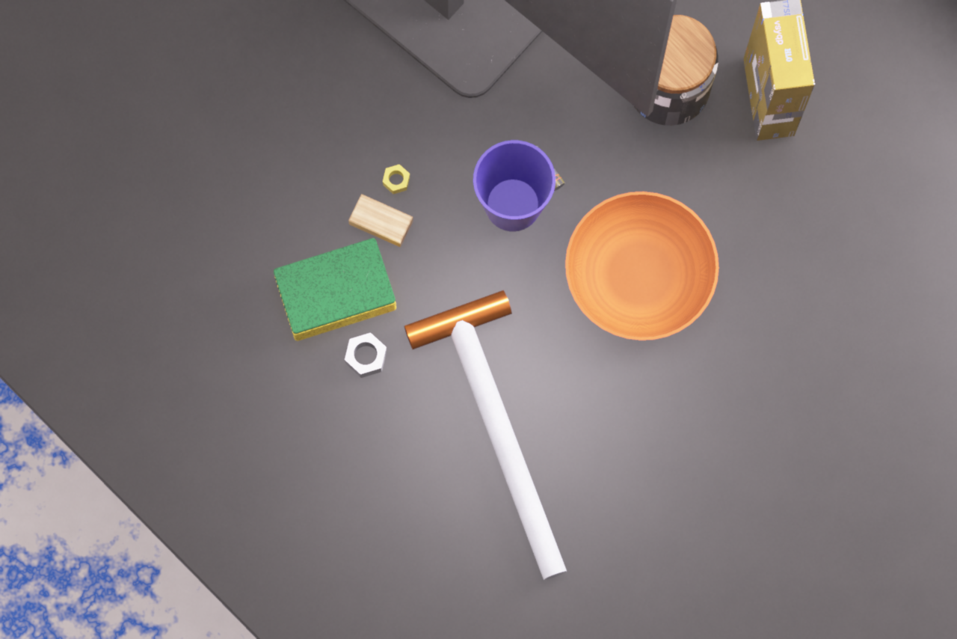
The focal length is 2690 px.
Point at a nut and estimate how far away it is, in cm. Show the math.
Position in the image: (362, 343)
Opposite edges: (346, 361), (386, 349)
Apparent span = √((386 - 346)² + (361 - 349)²) = 42 px
Actual span ≈ 4.3 cm
Depth = focal length · actual span / apparent span = 2690 · 4.3 / 42 = 275.4 cm
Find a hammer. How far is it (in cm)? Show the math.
Position in the image: (493, 414)
Opposite edges: (453, 307), (551, 578)
Apparent span = √((551 - 453)² + (578 - 307)²) = 288 px
Actual span ≈ 29.8 cm
Depth = focal length · actual span / apparent span = 2690 · 29.8 / 288 = 278.3 cm
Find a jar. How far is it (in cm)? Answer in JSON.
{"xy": [685, 73], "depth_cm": 275.9}
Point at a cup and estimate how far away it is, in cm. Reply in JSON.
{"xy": [514, 184], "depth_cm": 284.7}
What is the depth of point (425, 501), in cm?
277.2
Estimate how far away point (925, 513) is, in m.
2.771
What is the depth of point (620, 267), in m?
2.826
